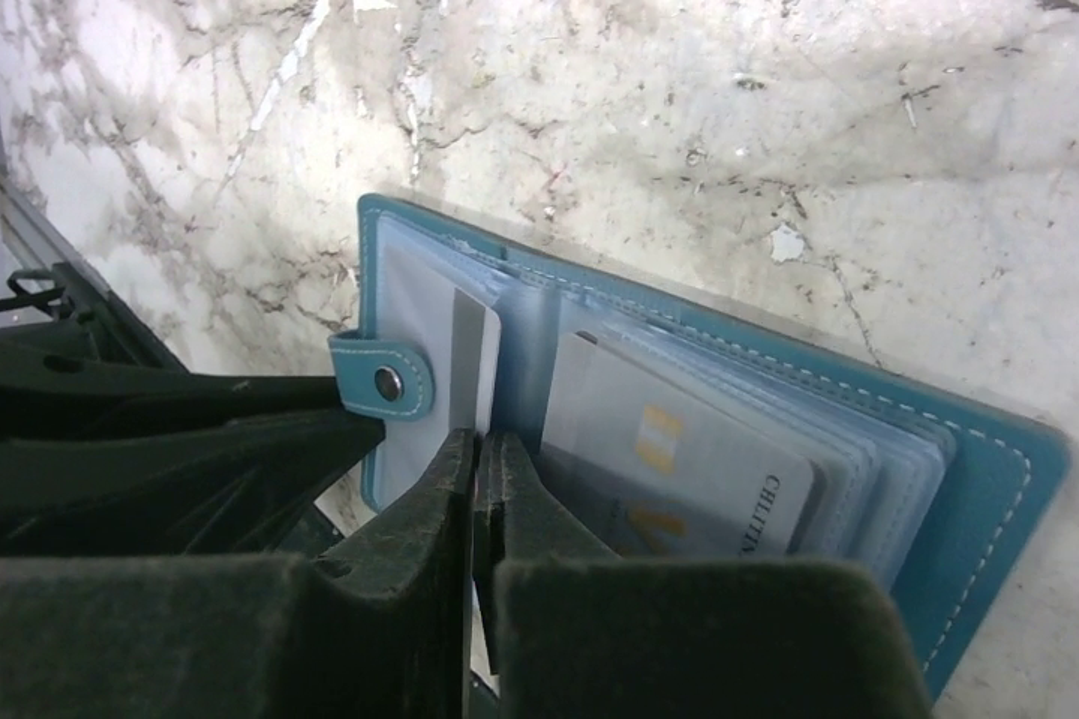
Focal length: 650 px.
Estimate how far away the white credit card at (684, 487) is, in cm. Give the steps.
True size ≈ 5.4 cm
Edges: (548, 411), (789, 547)
Size in pixels = √((789 − 548)² + (547 − 411)²) = 277 px
Depth = focal length × true size ÷ size in pixels = 650 × 5.4 ÷ 277 = 12.7 cm
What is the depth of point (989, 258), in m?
0.090
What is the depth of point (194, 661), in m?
0.031
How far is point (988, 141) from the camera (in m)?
0.087
